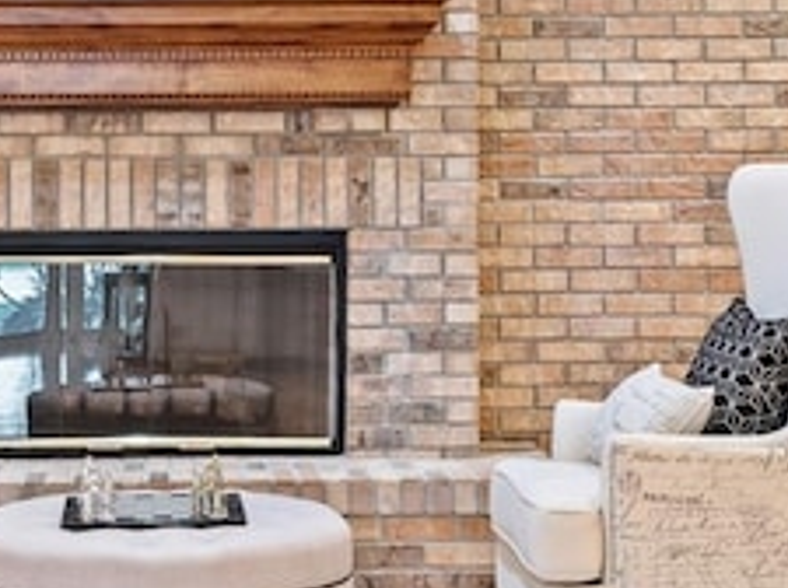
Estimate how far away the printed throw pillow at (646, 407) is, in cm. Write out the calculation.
Opposite edges: (595, 424), (715, 393)
True size ≈ 26.3 cm
Apparent size = √((715 − 595)² + (424 − 393)²) = 124 px
Focal length ≈ 1780 px
Distance from the camera = focal length × true size ÷ apparent size = 1780 × 26.3 ÷ 124 = 377.5 cm
